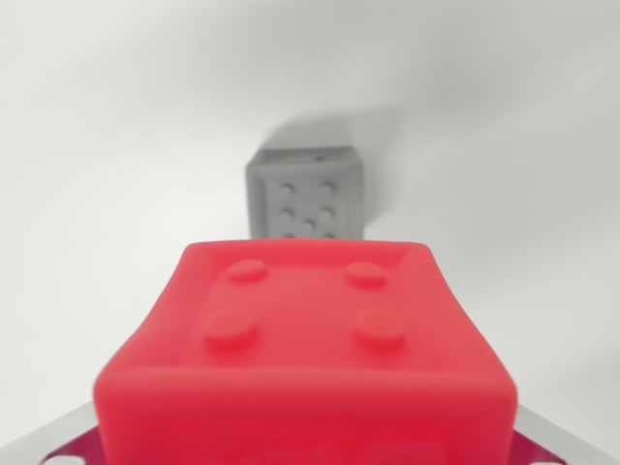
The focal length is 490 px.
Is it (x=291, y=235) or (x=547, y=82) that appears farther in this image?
(x=547, y=82)

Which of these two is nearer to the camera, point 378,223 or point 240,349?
point 240,349

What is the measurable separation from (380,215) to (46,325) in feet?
0.720

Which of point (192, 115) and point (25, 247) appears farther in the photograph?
point (25, 247)

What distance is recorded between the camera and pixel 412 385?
0.068 meters

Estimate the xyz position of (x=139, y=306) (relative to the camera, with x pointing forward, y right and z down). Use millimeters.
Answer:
(306, -111, 45)

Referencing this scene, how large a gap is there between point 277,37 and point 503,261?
0.182 meters

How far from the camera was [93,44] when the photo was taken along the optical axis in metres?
0.261

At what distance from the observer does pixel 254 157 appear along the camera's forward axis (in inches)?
10.05

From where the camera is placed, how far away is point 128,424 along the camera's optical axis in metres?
0.067

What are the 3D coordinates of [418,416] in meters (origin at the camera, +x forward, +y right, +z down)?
(0.067, 0.014, 0.025)

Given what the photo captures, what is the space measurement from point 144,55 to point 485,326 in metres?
0.254

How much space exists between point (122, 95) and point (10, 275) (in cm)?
13.3

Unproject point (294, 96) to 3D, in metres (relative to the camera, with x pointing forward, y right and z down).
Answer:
(0.268, -0.013, -0.075)

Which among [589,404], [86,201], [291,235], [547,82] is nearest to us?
[291,235]

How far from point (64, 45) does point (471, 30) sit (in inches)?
8.45

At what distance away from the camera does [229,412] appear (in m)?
0.066

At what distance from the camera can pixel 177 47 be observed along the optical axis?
0.262 meters

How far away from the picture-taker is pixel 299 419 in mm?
67

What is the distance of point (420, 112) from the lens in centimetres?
27.0

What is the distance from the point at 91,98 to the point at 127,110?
0.020 m

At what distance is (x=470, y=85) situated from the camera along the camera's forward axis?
0.873 feet

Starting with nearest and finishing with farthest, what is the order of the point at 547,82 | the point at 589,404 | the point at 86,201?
the point at 547,82, the point at 86,201, the point at 589,404
